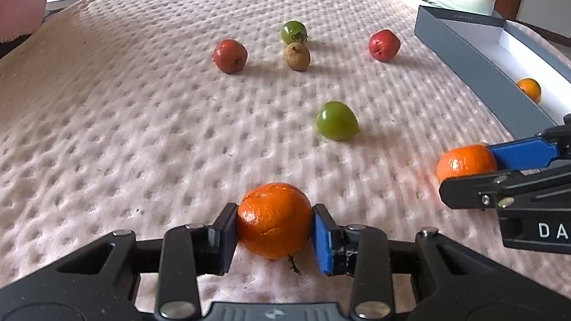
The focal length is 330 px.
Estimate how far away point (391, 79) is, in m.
0.309
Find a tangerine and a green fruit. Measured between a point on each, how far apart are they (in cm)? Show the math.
Tangerine: pixel (275, 219), depth ≈ 13.2 cm
Green fruit: pixel (336, 121), depth ≈ 22.4 cm
Difference across the image ≈ 6.0 cm
Depth difference = 22.4 - 13.2 = 9.2 cm
Total distance = √(difference across the image² + depth difference²) = √(6.0² + 9.2²) = 11.0 cm
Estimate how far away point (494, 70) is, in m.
0.262
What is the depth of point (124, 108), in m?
0.253
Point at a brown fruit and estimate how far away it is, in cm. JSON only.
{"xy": [297, 55], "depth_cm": 30.0}
